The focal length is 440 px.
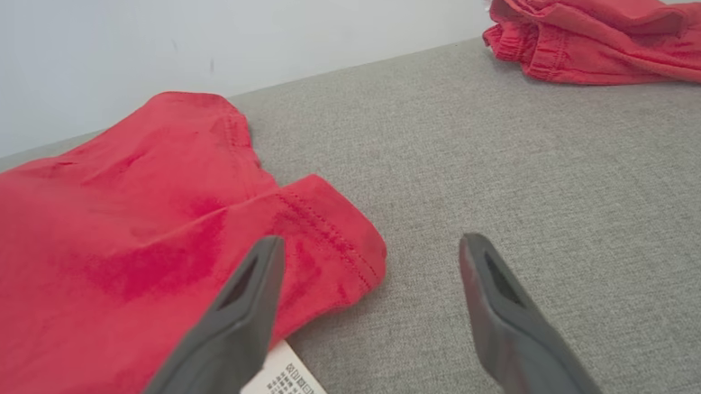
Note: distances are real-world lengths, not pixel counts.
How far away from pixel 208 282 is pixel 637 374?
175 millimetres

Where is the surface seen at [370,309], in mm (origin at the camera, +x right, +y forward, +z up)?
(9, 184, -48)

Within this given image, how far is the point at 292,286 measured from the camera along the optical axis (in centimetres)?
16.8

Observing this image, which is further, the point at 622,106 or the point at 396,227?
the point at 622,106

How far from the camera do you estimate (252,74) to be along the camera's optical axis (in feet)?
2.007

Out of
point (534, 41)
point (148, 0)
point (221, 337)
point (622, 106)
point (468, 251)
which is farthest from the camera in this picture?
point (148, 0)

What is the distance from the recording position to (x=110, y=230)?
0.224 metres

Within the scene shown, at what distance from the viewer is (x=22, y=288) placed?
0.721 ft

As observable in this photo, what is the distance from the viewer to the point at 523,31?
32.2 cm

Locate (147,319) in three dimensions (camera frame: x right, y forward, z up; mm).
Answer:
(-89, 196, -54)

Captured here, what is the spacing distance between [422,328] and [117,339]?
0.424 ft

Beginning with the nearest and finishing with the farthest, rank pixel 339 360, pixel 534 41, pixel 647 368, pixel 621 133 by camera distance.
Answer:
pixel 647 368
pixel 339 360
pixel 621 133
pixel 534 41

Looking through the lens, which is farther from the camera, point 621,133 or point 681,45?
point 681,45

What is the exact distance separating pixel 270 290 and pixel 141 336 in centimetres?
12.1

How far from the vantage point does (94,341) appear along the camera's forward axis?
0.190m

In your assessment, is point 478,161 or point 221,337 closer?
point 221,337

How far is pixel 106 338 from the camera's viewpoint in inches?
7.51

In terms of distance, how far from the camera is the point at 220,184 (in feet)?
0.829

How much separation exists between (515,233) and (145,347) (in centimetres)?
16.7

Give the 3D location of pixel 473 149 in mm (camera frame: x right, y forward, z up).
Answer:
(73, 256, 28)

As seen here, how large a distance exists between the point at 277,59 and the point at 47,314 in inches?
18.11

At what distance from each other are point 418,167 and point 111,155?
0.212 m

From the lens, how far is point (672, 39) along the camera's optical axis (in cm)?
27.0
